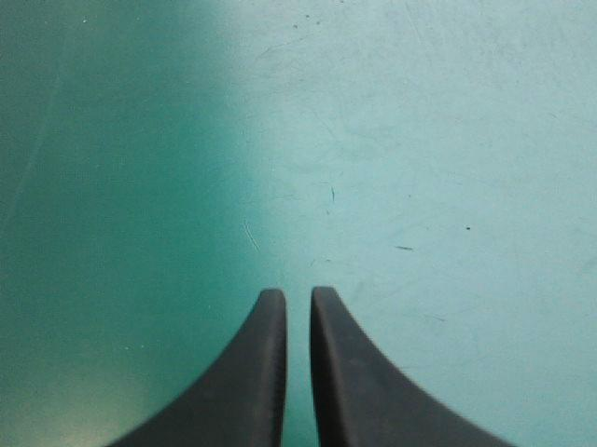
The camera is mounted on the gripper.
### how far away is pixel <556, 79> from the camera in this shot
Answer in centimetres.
Roughly 29.7cm from the viewpoint.

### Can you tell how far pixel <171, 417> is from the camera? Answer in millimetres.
Roughly 65mm from the viewpoint.

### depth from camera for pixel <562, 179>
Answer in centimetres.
Depth: 26.3cm.

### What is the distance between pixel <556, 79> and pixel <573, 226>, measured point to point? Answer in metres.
I'd say 0.104m.

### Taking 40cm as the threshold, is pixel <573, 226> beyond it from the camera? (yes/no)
no

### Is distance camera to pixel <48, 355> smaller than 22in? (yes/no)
yes

